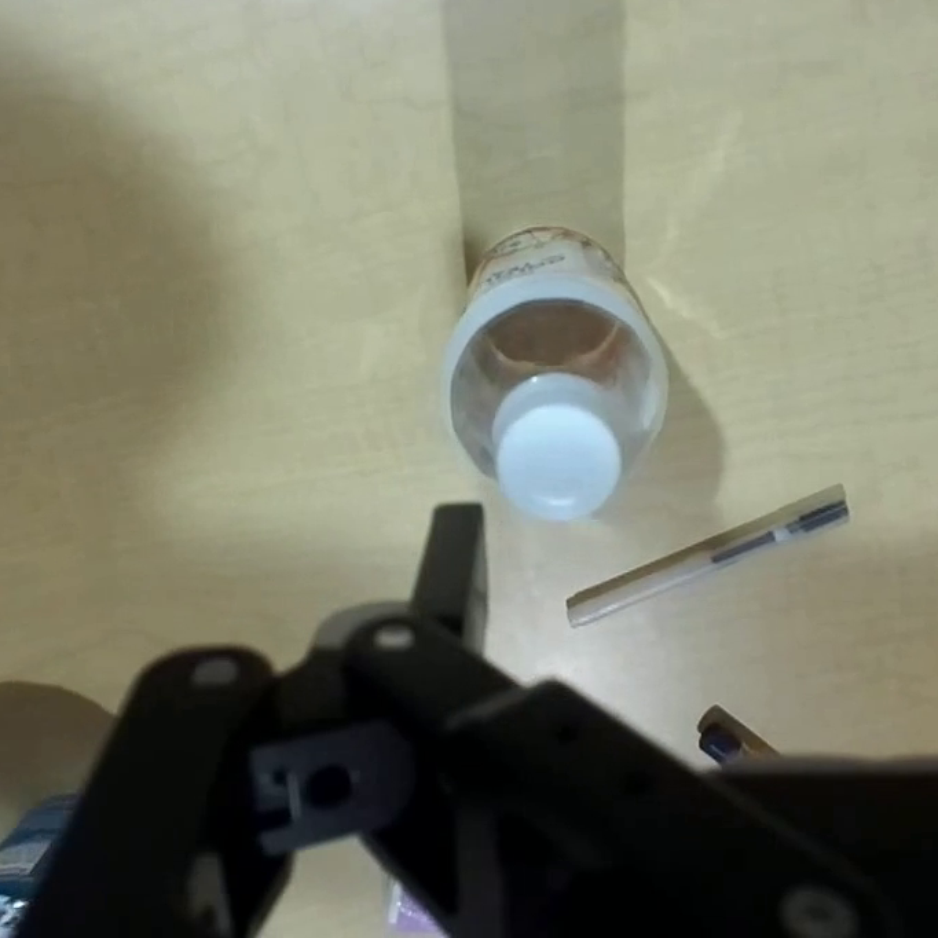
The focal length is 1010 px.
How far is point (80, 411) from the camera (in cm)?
43.9
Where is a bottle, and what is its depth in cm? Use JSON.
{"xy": [552, 361], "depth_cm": 26.8}
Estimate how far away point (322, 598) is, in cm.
47.4
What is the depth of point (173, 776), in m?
0.092
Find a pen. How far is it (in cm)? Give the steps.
Location: (706, 554)
Edge pixels: (566, 612), (846, 500)
Span in the image = √((846 − 566)² + (612 − 500)²) = 302 px
Real span ≈ 14.1 cm
Distance from the camera = focal length × real span / span in the image = 1010 × 14.1 / 302 = 47.2 cm
